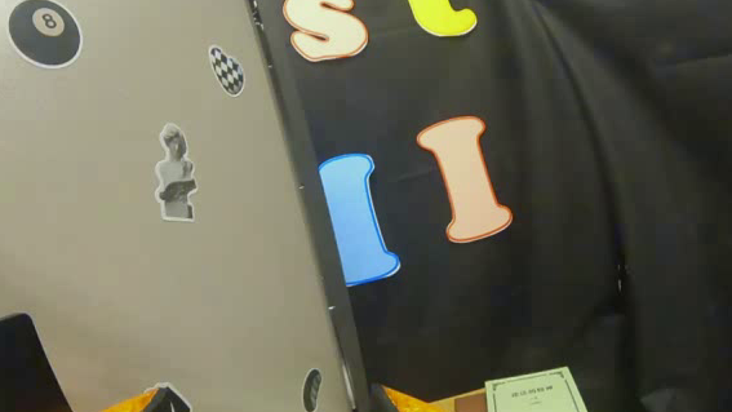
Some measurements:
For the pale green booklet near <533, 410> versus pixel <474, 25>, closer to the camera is the pale green booklet near <533, 410>.
